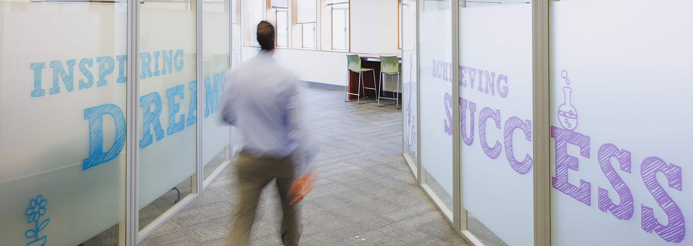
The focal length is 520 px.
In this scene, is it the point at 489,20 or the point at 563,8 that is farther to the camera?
the point at 489,20

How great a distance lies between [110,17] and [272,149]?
1.14 meters

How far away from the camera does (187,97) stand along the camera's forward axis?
148 inches

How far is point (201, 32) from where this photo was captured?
13.0ft

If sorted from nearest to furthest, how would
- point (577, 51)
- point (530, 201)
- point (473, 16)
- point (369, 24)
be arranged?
point (577, 51)
point (530, 201)
point (473, 16)
point (369, 24)

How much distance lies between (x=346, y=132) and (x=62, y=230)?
448cm

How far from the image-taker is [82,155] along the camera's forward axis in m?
2.52

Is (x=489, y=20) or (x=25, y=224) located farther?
(x=489, y=20)

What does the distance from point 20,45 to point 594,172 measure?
7.41 feet

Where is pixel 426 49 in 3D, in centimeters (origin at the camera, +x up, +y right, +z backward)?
(55, 60, -391)

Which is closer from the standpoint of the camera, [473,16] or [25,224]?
[25,224]

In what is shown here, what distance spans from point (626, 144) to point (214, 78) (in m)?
3.57

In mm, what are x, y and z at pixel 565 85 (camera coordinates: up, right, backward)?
(145, 835, -1989)

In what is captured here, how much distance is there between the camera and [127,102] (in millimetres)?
2840

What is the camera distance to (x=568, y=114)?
6.53ft

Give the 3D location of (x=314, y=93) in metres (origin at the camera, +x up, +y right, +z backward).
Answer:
(0.64, -0.68, -11.11)

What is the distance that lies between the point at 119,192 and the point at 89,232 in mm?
282

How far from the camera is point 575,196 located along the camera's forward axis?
2.01 metres

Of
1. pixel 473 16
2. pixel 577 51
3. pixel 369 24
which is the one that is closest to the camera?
pixel 577 51

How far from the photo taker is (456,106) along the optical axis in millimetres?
3118

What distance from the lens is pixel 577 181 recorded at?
198 centimetres

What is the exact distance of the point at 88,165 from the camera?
2575 mm

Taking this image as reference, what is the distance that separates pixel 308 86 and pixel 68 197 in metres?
10.1
